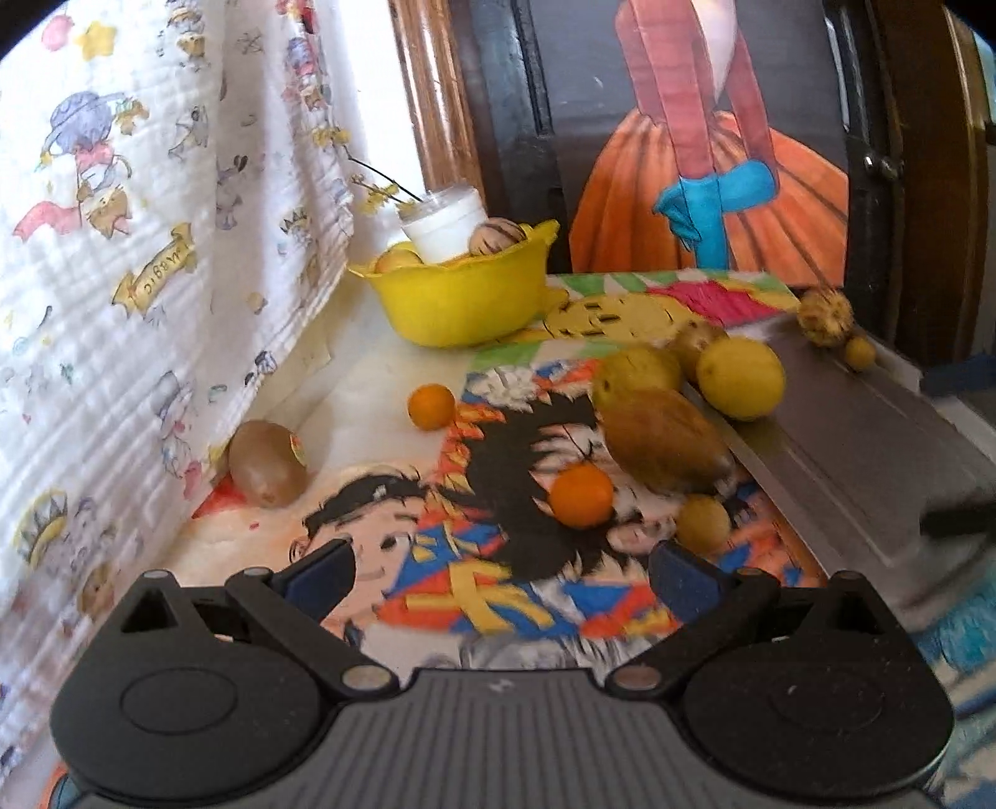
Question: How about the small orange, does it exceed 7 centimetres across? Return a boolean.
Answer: False

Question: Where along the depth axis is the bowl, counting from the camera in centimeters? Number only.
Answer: 39.6

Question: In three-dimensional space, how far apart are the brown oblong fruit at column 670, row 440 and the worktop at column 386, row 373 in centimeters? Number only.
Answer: 30.2

